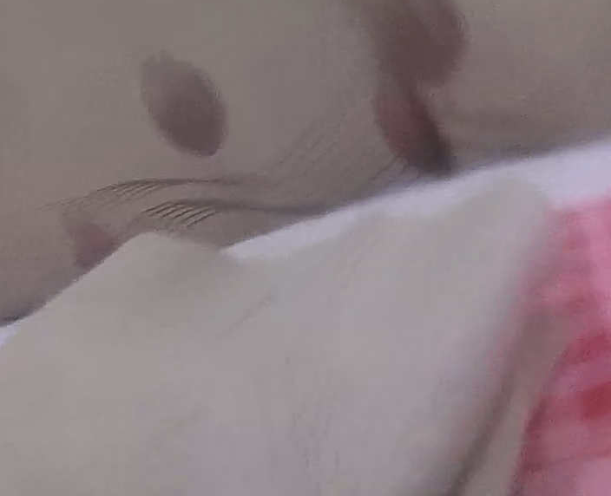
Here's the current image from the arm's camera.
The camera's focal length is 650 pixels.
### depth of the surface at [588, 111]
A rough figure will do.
approx. 13 in

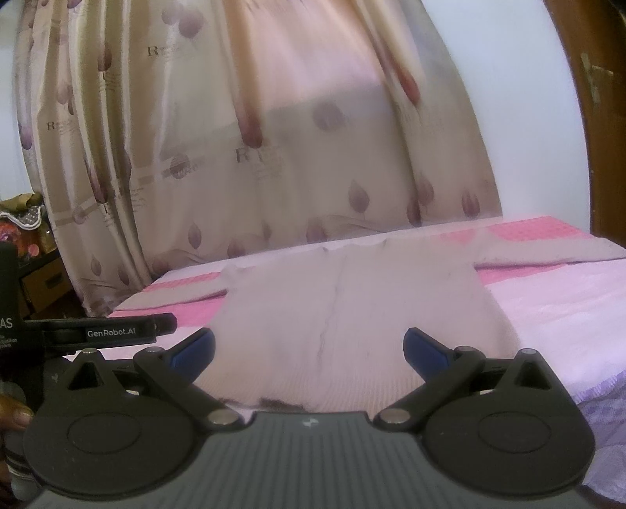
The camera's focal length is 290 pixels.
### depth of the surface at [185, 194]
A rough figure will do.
approx. 33 in

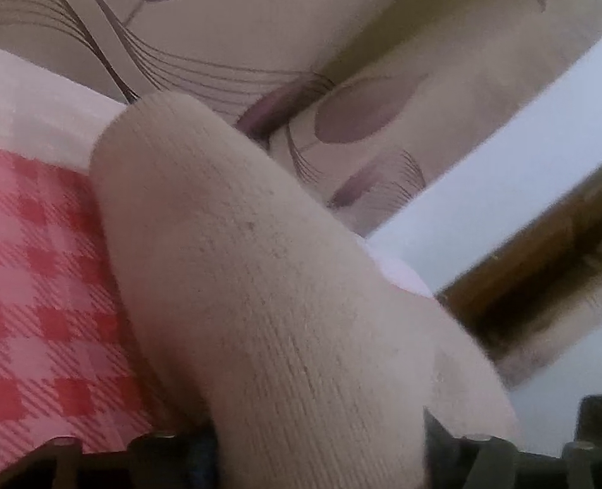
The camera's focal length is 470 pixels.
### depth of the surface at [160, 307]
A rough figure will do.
approx. 5 in

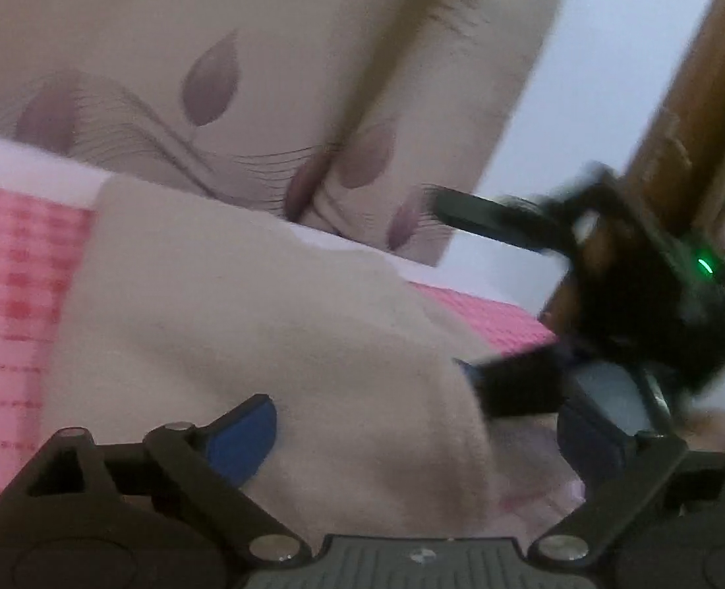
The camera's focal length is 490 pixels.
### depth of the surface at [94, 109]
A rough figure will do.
approx. 14 in

